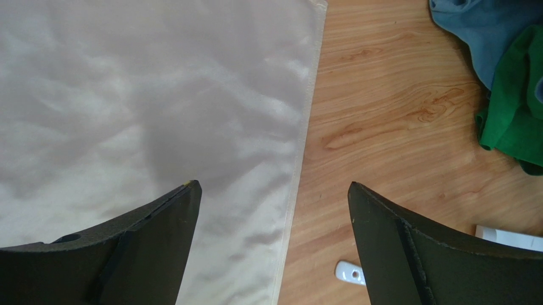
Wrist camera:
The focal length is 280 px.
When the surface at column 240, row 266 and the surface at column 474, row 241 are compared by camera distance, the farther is the surface at column 240, row 266.
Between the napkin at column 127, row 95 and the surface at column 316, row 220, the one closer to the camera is the napkin at column 127, row 95.
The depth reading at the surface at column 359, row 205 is 13.0 cm.
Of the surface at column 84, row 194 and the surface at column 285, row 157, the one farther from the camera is the surface at column 285, row 157.
